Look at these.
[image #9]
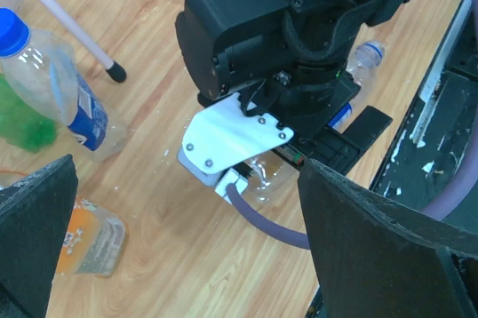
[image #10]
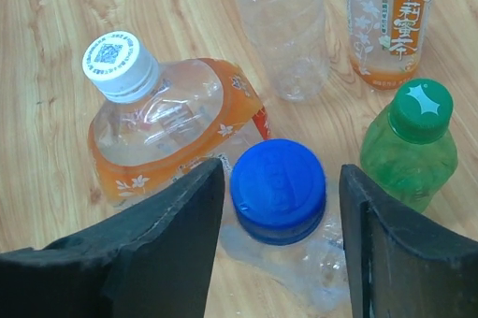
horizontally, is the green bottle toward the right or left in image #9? left
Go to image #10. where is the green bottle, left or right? right
